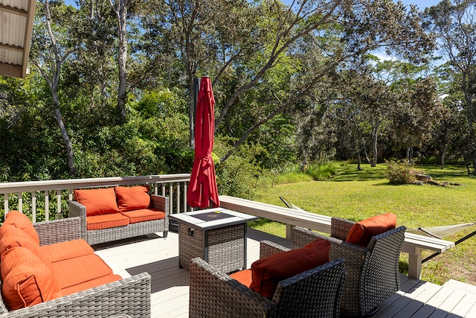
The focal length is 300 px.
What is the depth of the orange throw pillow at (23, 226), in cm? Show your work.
Edge pixels: (3, 222), (39, 240)
True size ≈ 34.5 cm
Apparent size = √((39 − 3)² + (240 − 222)²) = 40 px
Depth = focal length × true size / apparent size = 300 × 34.5 / 40 = 258.8 cm
